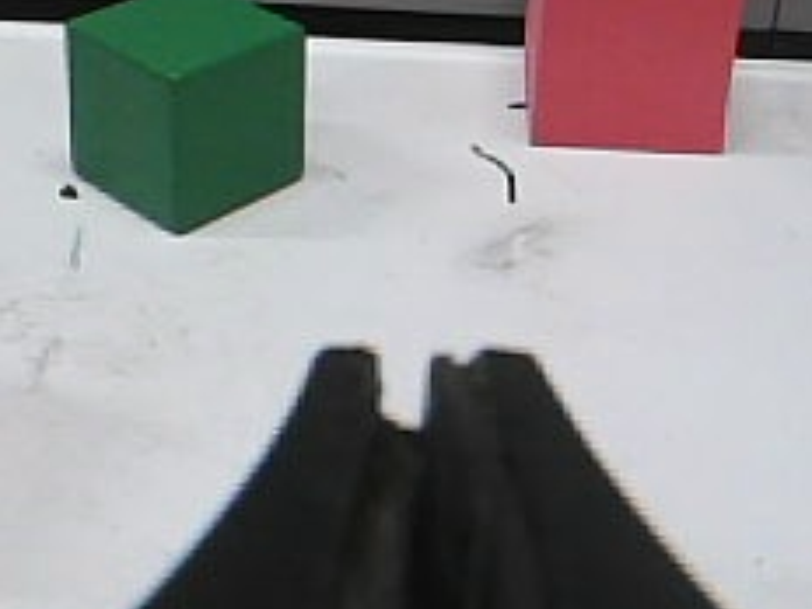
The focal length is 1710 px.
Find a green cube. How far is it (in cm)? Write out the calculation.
Position in the image: (187, 82)
Edge pixels: (71, 106), (302, 106)
Size in the image = 302 - 71 = 231 px
True size ~ 6.4 cm
Distance = focal length * true size / size in the image = 1710 * 6.4 / 231 = 47.4 cm
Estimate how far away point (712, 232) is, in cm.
48.4
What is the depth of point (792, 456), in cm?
39.8
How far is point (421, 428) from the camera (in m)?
0.12
